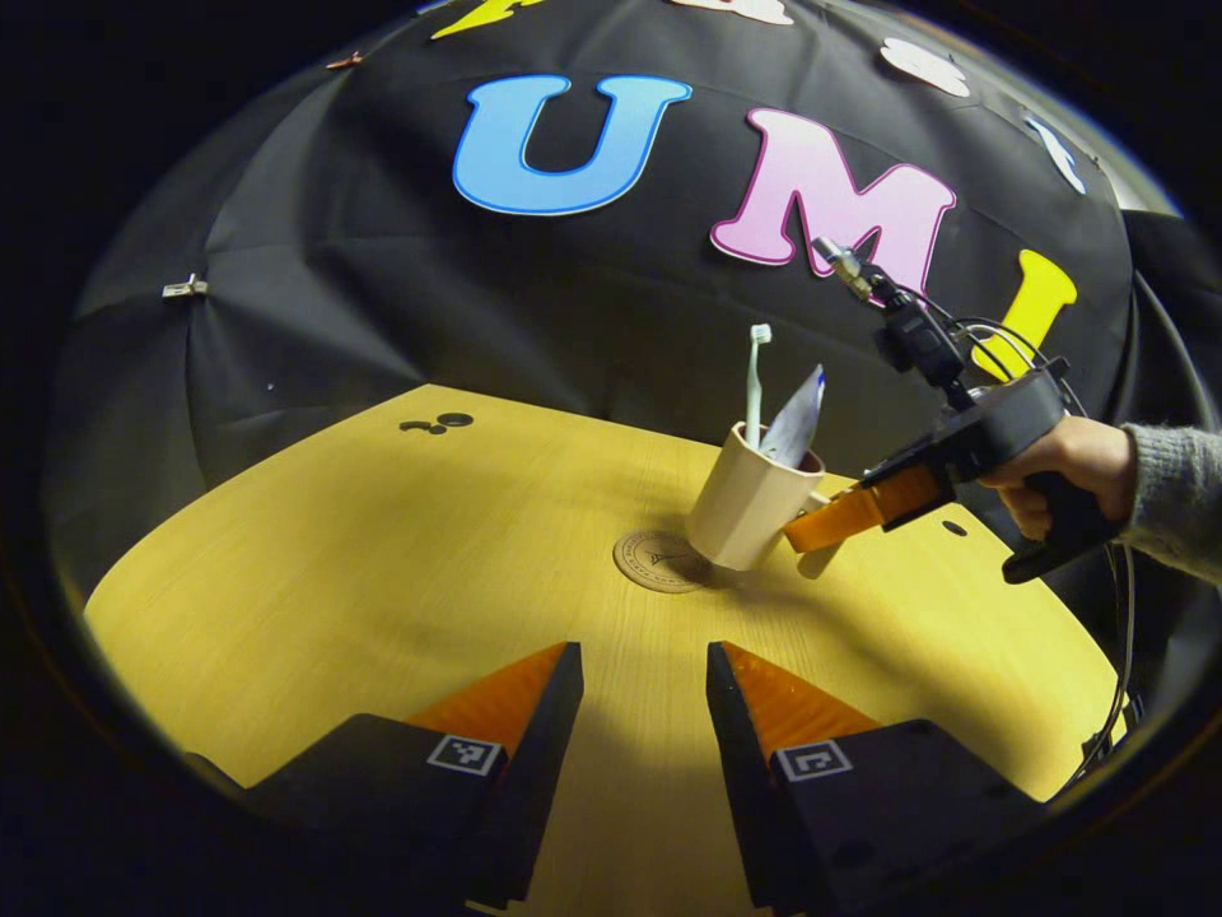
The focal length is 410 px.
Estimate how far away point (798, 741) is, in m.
0.082
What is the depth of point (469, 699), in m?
0.099
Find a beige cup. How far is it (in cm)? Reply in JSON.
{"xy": [759, 492], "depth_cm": 29.1}
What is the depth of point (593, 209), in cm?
44.8
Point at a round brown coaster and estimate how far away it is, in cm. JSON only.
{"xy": [662, 564], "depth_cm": 36.3}
